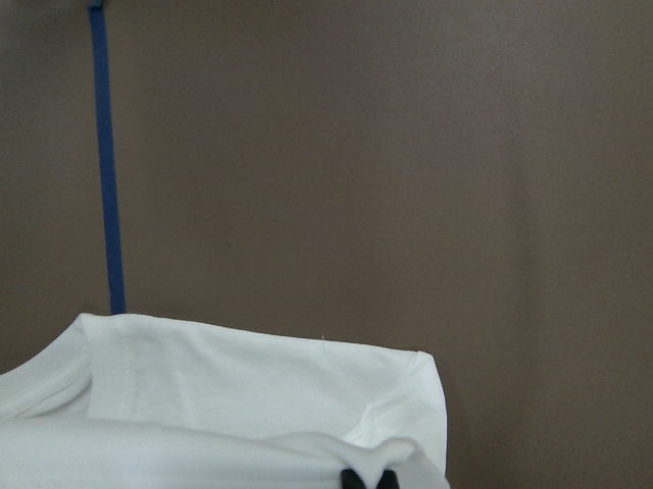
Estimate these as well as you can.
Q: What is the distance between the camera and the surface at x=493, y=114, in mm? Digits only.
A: 260
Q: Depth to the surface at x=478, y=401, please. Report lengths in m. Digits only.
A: 0.258
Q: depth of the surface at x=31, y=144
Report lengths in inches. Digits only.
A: 11.9
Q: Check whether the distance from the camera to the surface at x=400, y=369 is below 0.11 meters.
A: no
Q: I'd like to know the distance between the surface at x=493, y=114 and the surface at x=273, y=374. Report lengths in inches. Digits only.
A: 7.5
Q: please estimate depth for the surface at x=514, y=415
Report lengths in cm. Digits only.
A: 25.5
